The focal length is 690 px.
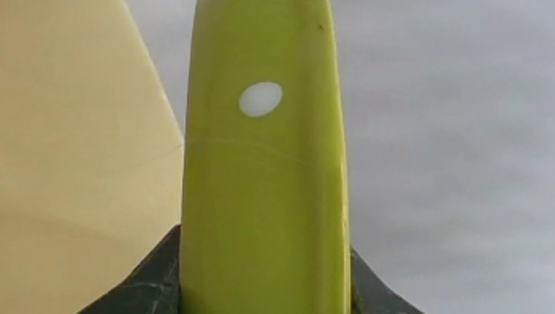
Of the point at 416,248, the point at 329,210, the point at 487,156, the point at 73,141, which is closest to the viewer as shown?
the point at 329,210

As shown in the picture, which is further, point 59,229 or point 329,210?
point 59,229

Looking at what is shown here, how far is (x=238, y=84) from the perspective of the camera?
4.43 inches

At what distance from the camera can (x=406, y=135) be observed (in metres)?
0.544

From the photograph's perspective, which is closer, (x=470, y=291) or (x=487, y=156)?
(x=487, y=156)

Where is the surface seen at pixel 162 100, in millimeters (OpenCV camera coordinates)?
(-53, -26, 312)

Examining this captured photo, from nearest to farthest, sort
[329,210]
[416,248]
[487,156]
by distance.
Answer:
[329,210]
[487,156]
[416,248]

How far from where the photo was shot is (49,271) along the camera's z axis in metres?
0.329

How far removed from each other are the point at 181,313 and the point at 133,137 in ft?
0.752

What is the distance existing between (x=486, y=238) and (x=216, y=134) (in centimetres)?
55.3

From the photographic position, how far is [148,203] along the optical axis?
0.339 metres

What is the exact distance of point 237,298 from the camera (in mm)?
98

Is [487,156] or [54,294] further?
[487,156]

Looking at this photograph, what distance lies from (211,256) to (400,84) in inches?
16.88

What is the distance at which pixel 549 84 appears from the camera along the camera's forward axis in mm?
509

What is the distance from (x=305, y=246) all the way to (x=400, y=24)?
40.0cm

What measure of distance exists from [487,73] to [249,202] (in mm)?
435

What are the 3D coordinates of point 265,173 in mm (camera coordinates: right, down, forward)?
(-2, 3, 105)

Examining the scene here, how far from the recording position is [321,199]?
10.2cm

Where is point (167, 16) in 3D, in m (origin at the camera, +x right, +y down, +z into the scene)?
(-0.077, -0.097, 0.472)

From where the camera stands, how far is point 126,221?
34.1cm

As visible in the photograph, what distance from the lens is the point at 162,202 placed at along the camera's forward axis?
339 millimetres
